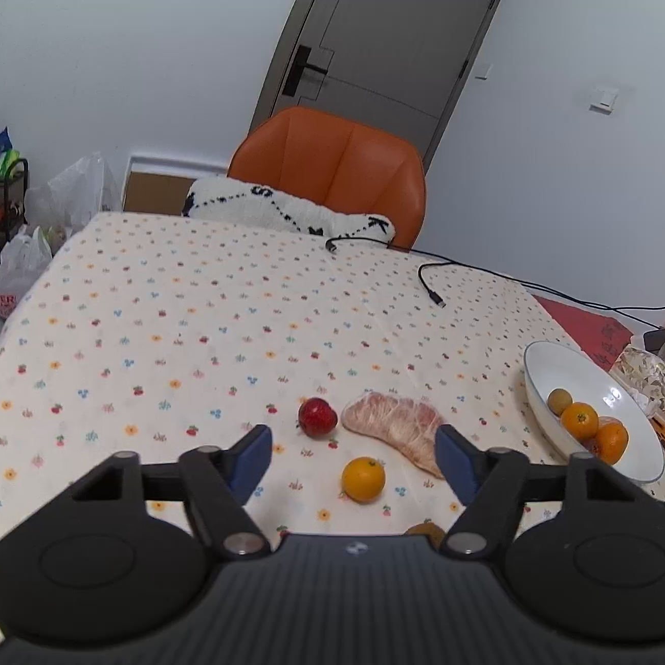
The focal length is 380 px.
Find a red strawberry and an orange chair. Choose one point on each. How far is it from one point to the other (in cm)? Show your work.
Red strawberry: pixel (317, 417), depth ≈ 22.6 cm
Orange chair: pixel (331, 169), depth ≈ 86.8 cm
Offset across the image ≈ 47.2 cm
Depth offset = 86.8 - 22.6 = 64.2 cm
Total distance = √(offset across the image² + depth offset²) = √(47.2² + 64.2²) = 79.7 cm
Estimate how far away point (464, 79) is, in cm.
145.3
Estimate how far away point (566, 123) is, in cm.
101.2
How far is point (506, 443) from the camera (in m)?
0.294
